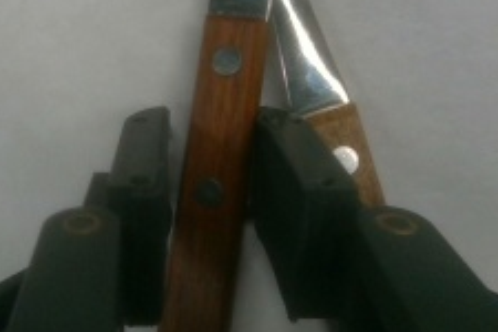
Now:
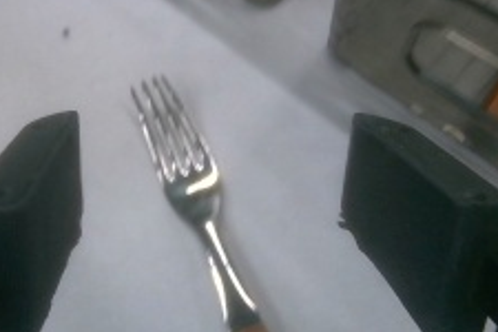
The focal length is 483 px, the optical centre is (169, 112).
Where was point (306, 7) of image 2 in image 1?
out of view
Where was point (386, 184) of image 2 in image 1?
on the gripper
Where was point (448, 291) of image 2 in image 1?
on the gripper
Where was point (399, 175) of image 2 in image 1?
on the gripper
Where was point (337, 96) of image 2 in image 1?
out of view
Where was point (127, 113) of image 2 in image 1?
out of view
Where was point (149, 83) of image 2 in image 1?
out of view
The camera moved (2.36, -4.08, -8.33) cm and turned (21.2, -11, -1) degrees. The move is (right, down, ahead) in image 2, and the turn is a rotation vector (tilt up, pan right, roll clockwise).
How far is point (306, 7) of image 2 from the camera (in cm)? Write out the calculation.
In image 1: out of view, so can't triangulate
Estimated depth ≈ 22.2 cm
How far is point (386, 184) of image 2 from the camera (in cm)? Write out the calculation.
In image 1: it moves with the camera, so can't triangulate
Estimated depth ≈ 8.6 cm
